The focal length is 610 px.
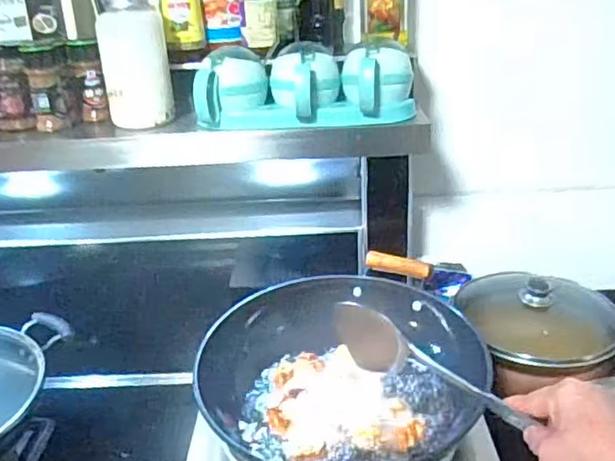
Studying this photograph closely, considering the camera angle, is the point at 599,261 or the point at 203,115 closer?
the point at 203,115

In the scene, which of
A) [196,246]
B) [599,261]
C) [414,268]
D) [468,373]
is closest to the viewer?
[468,373]

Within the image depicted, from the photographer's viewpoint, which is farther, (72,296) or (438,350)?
(72,296)

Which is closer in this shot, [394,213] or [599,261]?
[394,213]

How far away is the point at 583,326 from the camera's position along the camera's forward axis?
872 mm

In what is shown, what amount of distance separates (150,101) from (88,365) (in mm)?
574

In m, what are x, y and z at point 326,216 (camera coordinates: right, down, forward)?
(0.033, -0.025, 1.066)

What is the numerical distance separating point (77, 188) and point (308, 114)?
0.668 meters

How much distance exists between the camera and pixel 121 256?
109.9 cm

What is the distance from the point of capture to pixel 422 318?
2.680ft

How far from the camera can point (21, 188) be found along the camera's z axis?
1.136 m

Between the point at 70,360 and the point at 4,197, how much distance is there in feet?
1.063

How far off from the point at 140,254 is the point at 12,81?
1.379 feet

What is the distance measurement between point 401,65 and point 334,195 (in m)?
0.344

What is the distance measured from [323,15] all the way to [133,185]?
1.735 ft

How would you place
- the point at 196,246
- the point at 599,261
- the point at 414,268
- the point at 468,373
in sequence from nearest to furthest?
the point at 468,373, the point at 414,268, the point at 196,246, the point at 599,261

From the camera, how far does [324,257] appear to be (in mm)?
1071

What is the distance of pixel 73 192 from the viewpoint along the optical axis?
1.198 metres

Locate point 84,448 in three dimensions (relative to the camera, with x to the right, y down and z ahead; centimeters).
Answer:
(-31.1, 30.3, 85.4)

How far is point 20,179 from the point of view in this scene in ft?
3.730

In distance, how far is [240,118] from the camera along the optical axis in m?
0.754

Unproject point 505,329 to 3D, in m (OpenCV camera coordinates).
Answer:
(0.300, 0.151, 0.929)

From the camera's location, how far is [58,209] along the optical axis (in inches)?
47.04
